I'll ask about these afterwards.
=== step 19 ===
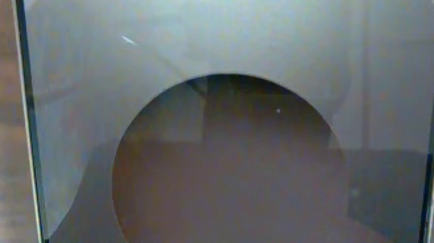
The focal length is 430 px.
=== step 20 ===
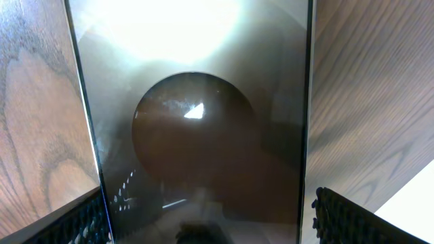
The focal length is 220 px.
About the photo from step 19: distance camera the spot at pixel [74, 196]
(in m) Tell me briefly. Around 0.088 m.
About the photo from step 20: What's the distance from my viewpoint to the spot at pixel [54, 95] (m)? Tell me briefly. 0.176 m or so.
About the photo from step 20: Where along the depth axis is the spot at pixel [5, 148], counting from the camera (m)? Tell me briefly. Depth: 0.197 m.
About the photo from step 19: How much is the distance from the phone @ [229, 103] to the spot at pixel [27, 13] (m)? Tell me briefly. roughly 0.041 m
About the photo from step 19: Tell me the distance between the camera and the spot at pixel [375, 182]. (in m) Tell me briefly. 0.085 m from the camera.
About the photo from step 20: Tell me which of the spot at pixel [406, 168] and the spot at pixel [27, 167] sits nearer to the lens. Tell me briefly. The spot at pixel [27, 167] is closest.
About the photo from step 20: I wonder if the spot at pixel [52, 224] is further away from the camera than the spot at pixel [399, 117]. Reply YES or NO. NO
